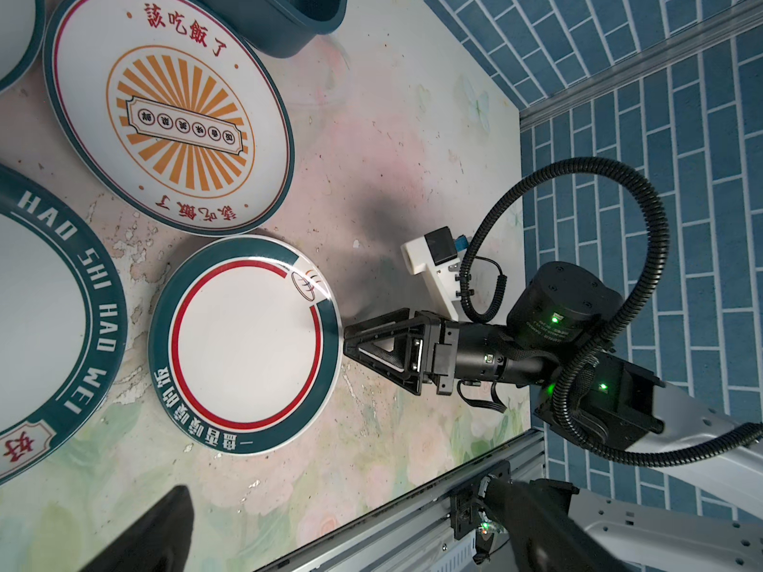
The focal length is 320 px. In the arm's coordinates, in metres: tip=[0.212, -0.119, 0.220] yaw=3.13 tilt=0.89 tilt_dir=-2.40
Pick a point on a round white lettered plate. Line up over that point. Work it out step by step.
Round white lettered plate: pixel (244, 342)
Where the gripper would land: (166, 407)
Error right in the picture ≈ 0.064 m
Error up in the picture ≈ 0.046 m
Picture right, in the arm's axes = (cos(yaw), sin(yaw)) = (cos(3.13), sin(3.13)) = (-1.000, 0.012)
Picture up, in the arm's axes = (-sin(yaw), cos(yaw)) = (-0.012, -1.000)
Move = error right × picture right + error up × picture up = 0.064 × (-1.000, 0.012) + 0.046 × (-0.012, -1.000) = (-0.065, -0.045) m
New position = tip + move = (0.212, -0.119) + (-0.065, -0.045) = (0.147, -0.164) m
Length of the move = √((-0.065)² + (-0.045)²) = 0.079 m
Lined up already (within 0.02 m)? 0.079 ≥ 0.02, so no
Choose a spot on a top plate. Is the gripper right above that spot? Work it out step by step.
Top plate: pixel (168, 106)
Where the gripper would land: (166, 407)
Error right in the picture ≈ -0.008 m
Error up in the picture ≈ 0.225 m
Picture right, in the arm's axes = (cos(yaw), sin(yaw)) = (cos(3.13), sin(3.13)) = (-1.000, 0.012)
Picture up, in the arm's axes = (-sin(yaw), cos(yaw)) = (-0.012, -1.000)
Move = error right × picture right + error up × picture up = -0.008 × (-1.000, 0.012) + 0.225 × (-0.012, -1.000) = (0.005, -0.225) m
New position = tip + move = (0.212, -0.119) + (0.005, -0.225) = (0.217, -0.344) m
Length of the move = √(0.005² + (-0.225)²) = 0.225 m
Lined up (within 0.02 m)? 0.225 ≥ 0.02, so no
